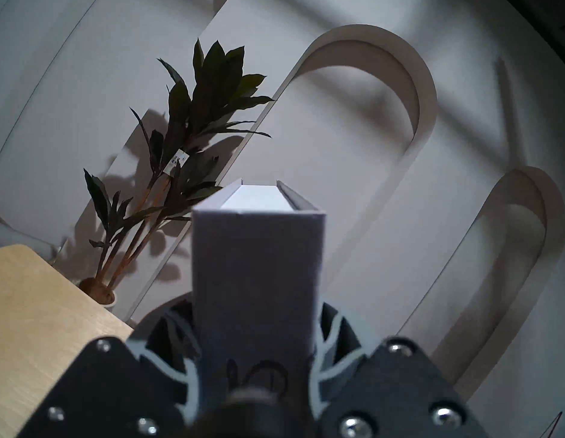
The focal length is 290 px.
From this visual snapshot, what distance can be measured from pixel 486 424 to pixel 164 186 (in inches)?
101.30

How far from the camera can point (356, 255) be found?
1.551 m

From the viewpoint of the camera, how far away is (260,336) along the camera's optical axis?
81 millimetres

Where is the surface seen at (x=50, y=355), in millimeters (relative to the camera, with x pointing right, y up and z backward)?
(-309, -187, -332)

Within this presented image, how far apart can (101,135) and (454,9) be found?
7.100 feet

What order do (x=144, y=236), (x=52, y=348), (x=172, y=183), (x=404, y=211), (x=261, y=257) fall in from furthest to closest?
(x=404, y=211) → (x=144, y=236) → (x=172, y=183) → (x=52, y=348) → (x=261, y=257)

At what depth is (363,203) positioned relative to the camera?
1716 millimetres

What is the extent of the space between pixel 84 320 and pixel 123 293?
1.185 m

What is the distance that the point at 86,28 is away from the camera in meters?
1.440

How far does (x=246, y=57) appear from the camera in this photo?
4.555 ft

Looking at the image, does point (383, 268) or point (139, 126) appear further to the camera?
point (383, 268)

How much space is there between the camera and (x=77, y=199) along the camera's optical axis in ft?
5.065

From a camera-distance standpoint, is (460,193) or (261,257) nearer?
(261,257)

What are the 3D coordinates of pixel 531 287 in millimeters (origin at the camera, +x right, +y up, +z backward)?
(1677, -465, -1790)

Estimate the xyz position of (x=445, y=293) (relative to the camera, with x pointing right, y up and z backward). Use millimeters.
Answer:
(1037, -476, -1826)

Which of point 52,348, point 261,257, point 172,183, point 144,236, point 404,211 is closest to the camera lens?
point 261,257

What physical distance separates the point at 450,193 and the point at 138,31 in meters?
1.975

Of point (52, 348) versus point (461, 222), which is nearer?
point (52, 348)

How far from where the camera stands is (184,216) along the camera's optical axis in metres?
1.405

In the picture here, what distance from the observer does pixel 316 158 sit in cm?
166.9

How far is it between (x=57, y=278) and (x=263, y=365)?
0.560 metres

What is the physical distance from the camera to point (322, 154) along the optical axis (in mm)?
1669

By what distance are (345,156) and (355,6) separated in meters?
0.805
